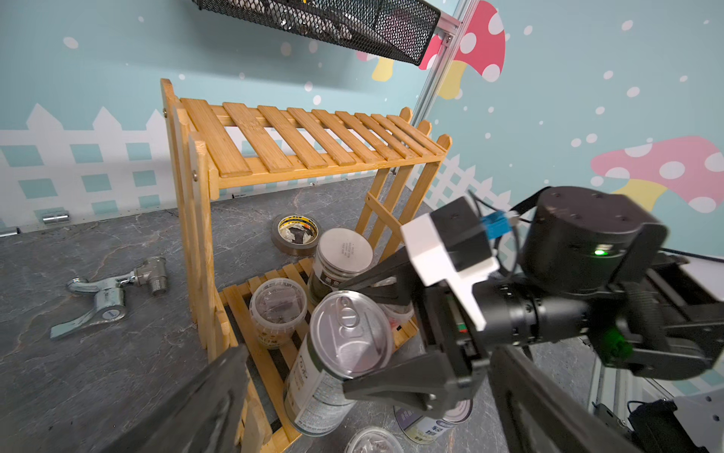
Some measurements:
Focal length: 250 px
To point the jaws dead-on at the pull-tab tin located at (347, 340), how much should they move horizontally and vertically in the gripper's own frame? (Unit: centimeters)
The in-plane displacement from the gripper axis to the pull-tab tin located at (347, 340) amounts to 1.4 cm left and 8.3 cm down.
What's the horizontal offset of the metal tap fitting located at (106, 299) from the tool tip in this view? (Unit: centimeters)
Best guess: 31.7 cm left.
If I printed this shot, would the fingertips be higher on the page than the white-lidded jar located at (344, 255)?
No.
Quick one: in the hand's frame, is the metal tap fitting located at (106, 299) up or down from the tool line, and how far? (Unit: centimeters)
Shift 13.3 cm down.
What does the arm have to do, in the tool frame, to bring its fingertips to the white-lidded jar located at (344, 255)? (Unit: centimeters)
Shift 3.1 cm left, 12.0 cm down and 24.1 cm forward.
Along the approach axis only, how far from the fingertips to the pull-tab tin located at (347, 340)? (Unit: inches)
Estimated 3.0 in.
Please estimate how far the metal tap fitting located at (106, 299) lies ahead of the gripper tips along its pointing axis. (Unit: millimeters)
It's 172 mm.
